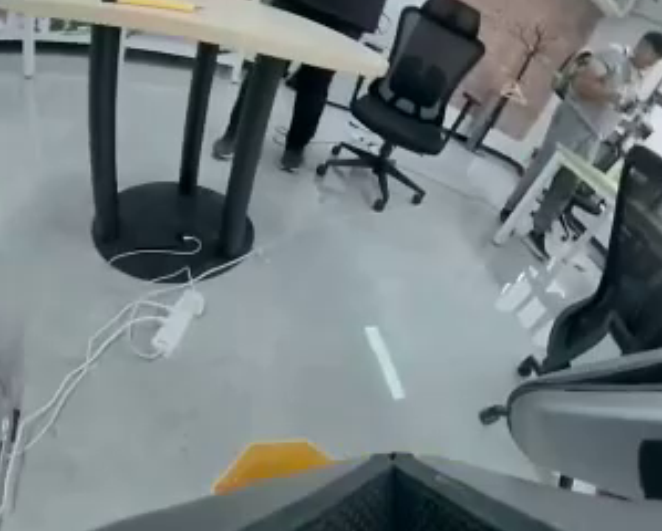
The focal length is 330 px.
[INFO] can see the round pedestal table: yes
